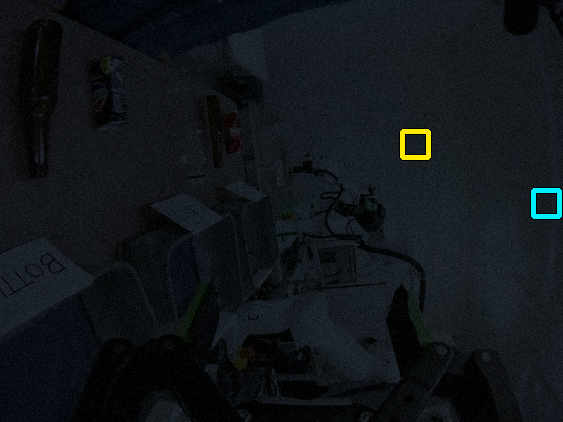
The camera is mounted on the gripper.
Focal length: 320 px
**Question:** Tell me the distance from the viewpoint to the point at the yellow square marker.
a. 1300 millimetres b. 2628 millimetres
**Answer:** b

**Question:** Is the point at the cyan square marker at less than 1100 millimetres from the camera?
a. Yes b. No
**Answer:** b

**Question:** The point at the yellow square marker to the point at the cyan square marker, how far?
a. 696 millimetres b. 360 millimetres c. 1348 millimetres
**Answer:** c

